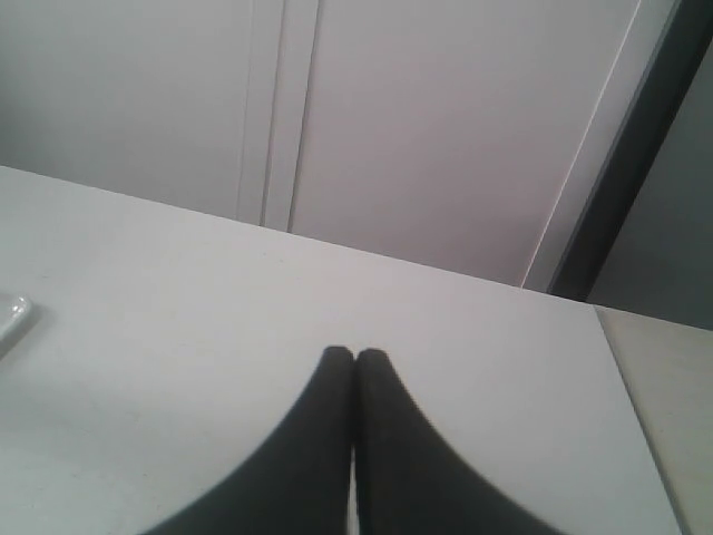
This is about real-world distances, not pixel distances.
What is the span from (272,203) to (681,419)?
2.580ft

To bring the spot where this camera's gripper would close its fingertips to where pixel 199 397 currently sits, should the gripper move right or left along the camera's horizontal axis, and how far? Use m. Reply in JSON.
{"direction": "left", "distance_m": 0.138}

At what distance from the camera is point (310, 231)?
1125 millimetres

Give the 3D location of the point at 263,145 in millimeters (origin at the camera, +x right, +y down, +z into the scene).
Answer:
(-175, -187, 1052)

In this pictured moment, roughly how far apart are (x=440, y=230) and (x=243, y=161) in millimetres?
409

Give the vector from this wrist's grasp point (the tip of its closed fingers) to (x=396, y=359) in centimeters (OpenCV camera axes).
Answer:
(4.3, 8.9, 45.2)

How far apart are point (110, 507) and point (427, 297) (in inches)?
15.93

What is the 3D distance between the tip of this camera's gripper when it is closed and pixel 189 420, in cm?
39.8

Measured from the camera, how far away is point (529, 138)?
0.96 m

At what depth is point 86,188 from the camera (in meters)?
0.79

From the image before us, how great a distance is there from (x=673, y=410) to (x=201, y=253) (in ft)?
1.83

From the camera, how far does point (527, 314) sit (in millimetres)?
676

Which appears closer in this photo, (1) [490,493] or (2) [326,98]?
(1) [490,493]

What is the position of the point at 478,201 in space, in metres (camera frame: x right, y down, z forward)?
(0.232, -0.079, 1.030)

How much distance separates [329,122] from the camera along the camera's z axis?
3.310 ft

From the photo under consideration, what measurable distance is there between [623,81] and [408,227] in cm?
44.2

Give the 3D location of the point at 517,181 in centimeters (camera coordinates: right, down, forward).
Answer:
(29.5, -11.3, 100.0)

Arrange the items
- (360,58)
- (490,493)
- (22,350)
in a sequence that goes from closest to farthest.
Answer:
(490,493) < (22,350) < (360,58)

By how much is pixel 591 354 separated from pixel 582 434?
0.13 meters

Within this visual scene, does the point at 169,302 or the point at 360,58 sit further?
the point at 360,58

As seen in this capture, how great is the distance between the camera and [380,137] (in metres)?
1.00

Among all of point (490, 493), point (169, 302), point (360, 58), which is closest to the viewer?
point (490, 493)

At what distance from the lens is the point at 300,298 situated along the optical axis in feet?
2.10

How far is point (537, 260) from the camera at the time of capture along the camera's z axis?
106.0 centimetres

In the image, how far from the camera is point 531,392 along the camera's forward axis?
1.839ft

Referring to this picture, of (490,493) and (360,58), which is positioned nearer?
(490,493)

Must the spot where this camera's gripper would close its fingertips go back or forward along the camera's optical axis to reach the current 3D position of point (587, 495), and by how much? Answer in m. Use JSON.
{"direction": "forward", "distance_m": 0.345}
